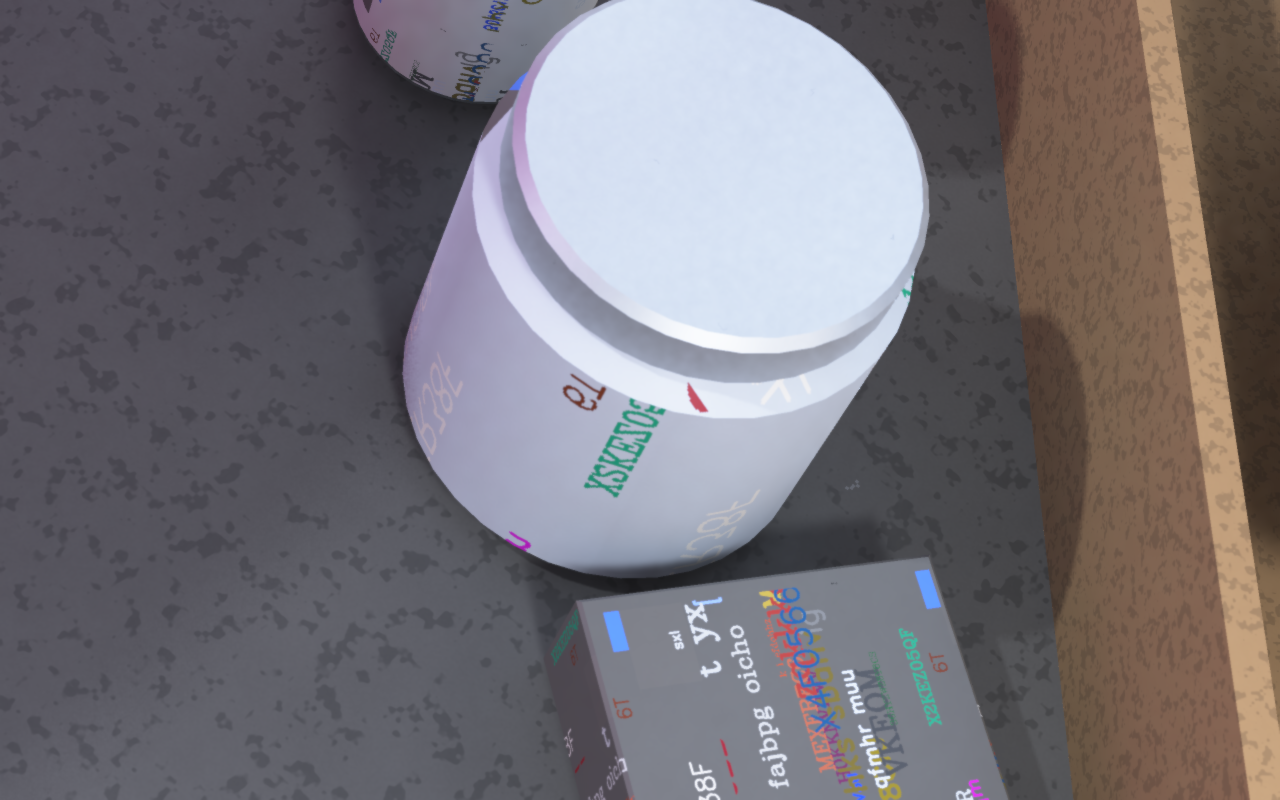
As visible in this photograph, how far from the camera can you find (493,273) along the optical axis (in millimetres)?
542

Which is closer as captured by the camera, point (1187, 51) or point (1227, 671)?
point (1227, 671)

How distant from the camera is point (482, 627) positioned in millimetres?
589

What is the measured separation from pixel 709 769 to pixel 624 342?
0.281 ft

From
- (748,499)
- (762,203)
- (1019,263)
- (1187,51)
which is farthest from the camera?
(1187,51)

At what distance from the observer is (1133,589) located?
58.7cm

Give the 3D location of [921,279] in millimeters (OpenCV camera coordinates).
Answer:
(64, -27, 661)

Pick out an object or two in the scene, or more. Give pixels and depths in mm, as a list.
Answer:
- jar (663, 283): 526 mm

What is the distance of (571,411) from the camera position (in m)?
0.55

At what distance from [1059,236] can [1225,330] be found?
0.178ft

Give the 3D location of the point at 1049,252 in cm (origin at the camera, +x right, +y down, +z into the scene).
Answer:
(9.1, -3.3, 65.0)

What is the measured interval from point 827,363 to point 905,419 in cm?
10.2

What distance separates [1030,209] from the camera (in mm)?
664

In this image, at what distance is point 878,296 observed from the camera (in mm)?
537

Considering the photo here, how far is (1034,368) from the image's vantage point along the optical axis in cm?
65.2

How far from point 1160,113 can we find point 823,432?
102 millimetres

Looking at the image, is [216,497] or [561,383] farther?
[216,497]

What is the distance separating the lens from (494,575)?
595mm
